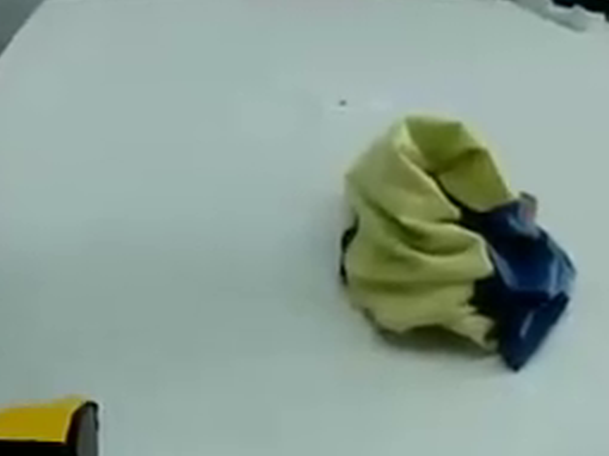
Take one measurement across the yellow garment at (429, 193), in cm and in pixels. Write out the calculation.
Actual size ≈ 14.3 cm
Edge pixels: (410, 329), (440, 121)
Size in pixels = √((440 − 410)² + (329 − 121)²) = 210 px
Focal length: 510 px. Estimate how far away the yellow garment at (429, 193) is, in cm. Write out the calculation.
Depth = focal length × actual size ÷ size in pixels = 510 × 14.3 ÷ 210 = 34.7 cm
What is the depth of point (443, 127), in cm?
35.0
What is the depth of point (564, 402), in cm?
28.6
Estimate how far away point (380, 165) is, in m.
0.328
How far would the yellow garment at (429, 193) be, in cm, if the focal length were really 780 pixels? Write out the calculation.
Depth = focal length × actual size ÷ size in pixels = 780 × 14.3 ÷ 210 = 53.1 cm
